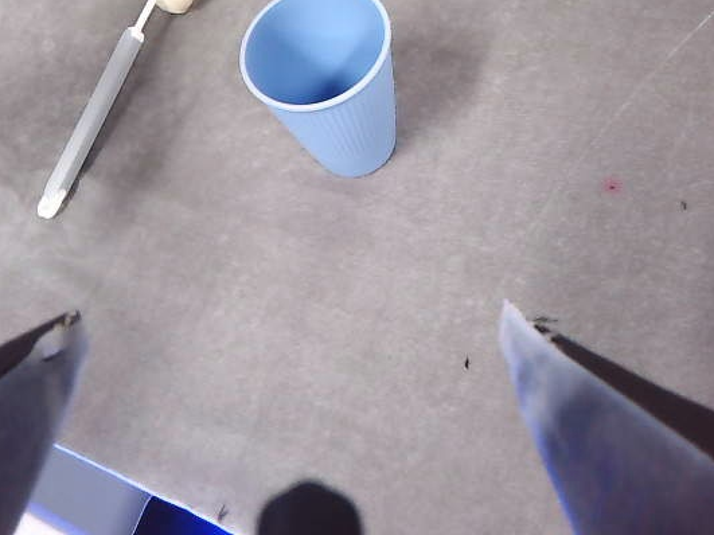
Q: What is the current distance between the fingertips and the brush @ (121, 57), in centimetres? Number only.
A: 40.2
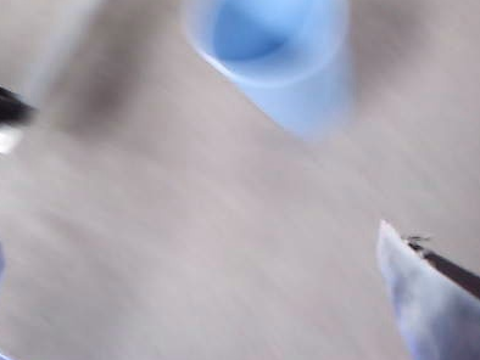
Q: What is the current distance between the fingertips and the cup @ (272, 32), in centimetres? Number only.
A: 27.4
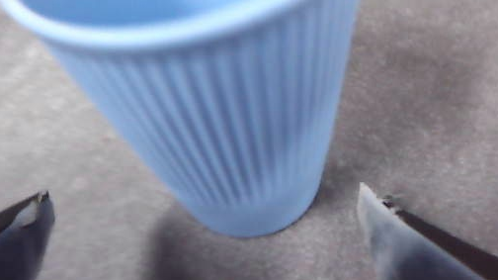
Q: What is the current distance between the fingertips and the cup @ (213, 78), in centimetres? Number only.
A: 6.2
